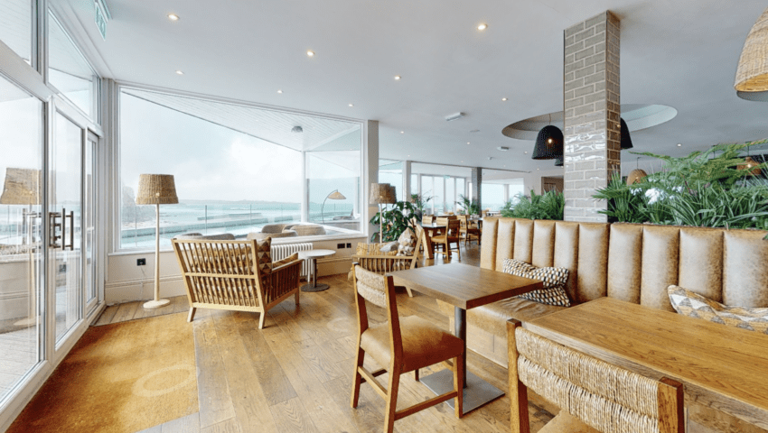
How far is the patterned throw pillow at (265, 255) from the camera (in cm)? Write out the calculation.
Edge pixels: (264, 239), (265, 273)
Physical span ≈ 33.8 cm
Span in pixels = √((265 - 264)² + (273 - 239)²) = 34 px
Focal length ≈ 320 px
Distance = focal length · physical span / span in pixels = 320 · 33.8 / 34 = 318.1 cm
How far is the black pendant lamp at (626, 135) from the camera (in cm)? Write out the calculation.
Edge pixels: (620, 118), (628, 149)
Physical span ≈ 37.6 cm
Span in pixels = √((628 - 620)² + (149 - 118)²) = 32 px
Distance = focal length · physical span / span in pixels = 320 · 37.6 / 32 = 376.0 cm
